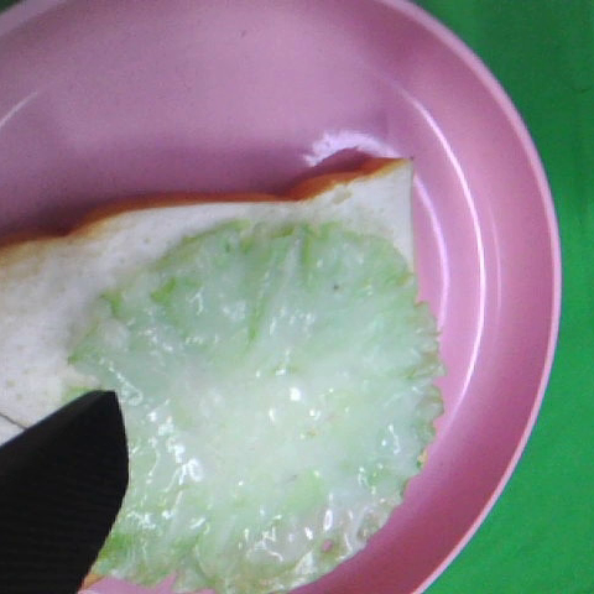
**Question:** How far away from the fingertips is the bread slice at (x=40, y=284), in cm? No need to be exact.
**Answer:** about 9 cm

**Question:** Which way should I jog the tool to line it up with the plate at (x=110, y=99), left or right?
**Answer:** left

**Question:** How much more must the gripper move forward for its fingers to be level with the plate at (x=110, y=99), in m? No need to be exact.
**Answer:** about 0.06 m

